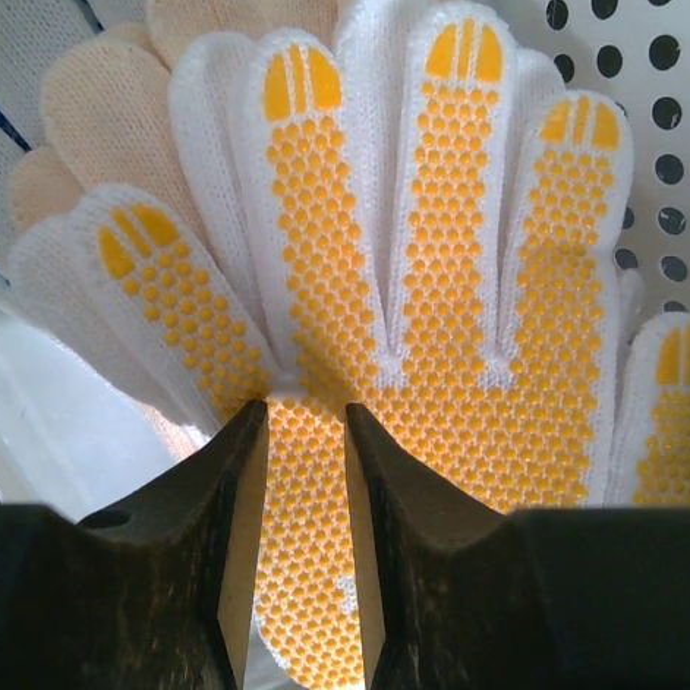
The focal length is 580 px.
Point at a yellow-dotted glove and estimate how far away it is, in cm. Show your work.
Pixel: (473, 337)
Opposite edges: (193, 420), (626, 198)
Apparent span = √((626 - 193)² + (420 - 198)²) = 487 px
Real span ≈ 11.4 cm
Depth = focal length × real span / apparent span = 580 × 11.4 / 487 = 13.6 cm
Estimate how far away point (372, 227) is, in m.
0.136
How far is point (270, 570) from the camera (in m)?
0.151
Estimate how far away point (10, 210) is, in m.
0.131
